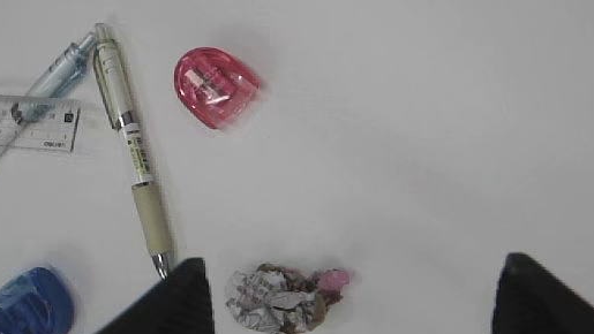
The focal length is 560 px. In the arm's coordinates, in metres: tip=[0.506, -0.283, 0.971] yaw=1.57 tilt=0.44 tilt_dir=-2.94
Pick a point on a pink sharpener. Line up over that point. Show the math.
Pink sharpener: pixel (216, 85)
Spot straight below the gripper: (375, 200)
Error right in the image ≈ -0.085 m
Error up in the image ≈ 0.063 m
Image right, in the arm's axes = (cos(yaw), sin(yaw)) = (cos(1.57), sin(1.57)) = (0.001, 1.000)
Image up, in the arm's axes = (-sin(yaw), cos(yaw)) = (-1.000, 0.001)
Move = error right × image right + error up × image up = -0.085 × (0.001, 1.000) + 0.063 × (-1.000, 0.001) = (-0.063, -0.085) m
Goal = tip + move = (0.506, -0.283) + (-0.063, -0.085) = (0.443, -0.368) m
Length of the move = √((-0.063)² + (-0.085)²) = 0.106 m
Lined up already (within 0.02 m)? 0.106 ≥ 0.02, so no
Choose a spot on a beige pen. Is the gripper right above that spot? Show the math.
Beige pen: pixel (111, 70)
Spot straight below the gripper: (375, 200)
Error right in the image ≈ -0.146 m
Error up in the image ≈ 0.073 m
Image right, in the arm's axes = (cos(yaw), sin(yaw)) = (cos(1.57), sin(1.57)) = (0.001, 1.000)
Image up, in the arm's axes = (-sin(yaw), cos(yaw)) = (-1.000, 0.001)
Move = error right × image right + error up × image up = -0.146 × (0.001, 1.000) + 0.073 × (-1.000, 0.001) = (-0.073, -0.146) m
Goal = tip + move = (0.506, -0.283) + (-0.073, -0.146) = (0.433, -0.429) m
Length of the move = √((-0.073)² + (-0.146)²) = 0.163 m
Lined up (within 0.02 m)? 0.163 ≥ 0.02, so no
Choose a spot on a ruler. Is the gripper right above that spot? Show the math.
Ruler: pixel (19, 122)
Spot straight below the gripper: (375, 200)
Error right in the image ≈ -0.198 m
Error up in the image ≈ 0.045 m
Image right, in the arm's axes = (cos(yaw), sin(yaw)) = (cos(1.57), sin(1.57)) = (0.001, 1.000)
Image up, in the arm's axes = (-sin(yaw), cos(yaw)) = (-1.000, 0.001)
Move = error right × image right + error up × image up = -0.198 × (0.001, 1.000) + 0.045 × (-1.000, 0.001) = (-0.045, -0.198) m
Goal = tip + move = (0.506, -0.283) + (-0.045, -0.198) = (0.461, -0.481) m
Length of the move = √((-0.045)² + (-0.198)²) = 0.203 m
Lined up (within 0.02 m)? 0.203 ≥ 0.02, so no
